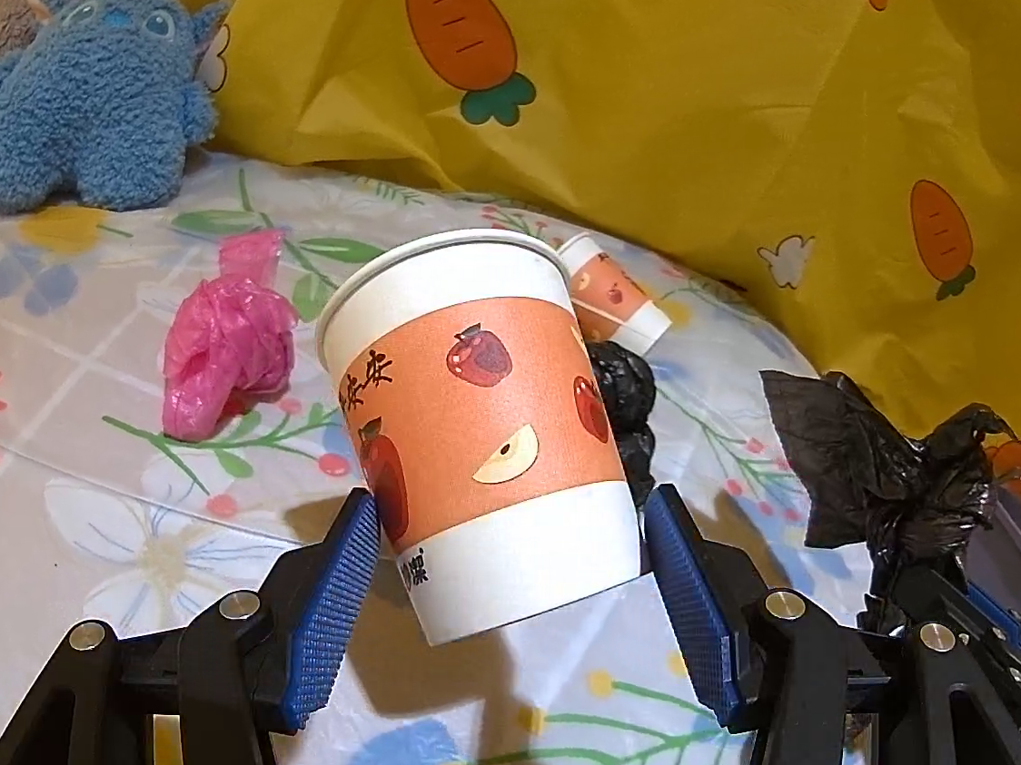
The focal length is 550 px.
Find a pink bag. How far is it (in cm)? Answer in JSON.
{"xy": [229, 340], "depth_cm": 19.7}
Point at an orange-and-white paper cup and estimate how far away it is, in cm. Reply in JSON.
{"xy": [451, 348], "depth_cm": 10.5}
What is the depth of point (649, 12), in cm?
36.2
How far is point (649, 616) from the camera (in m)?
0.21
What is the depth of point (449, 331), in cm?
10.6
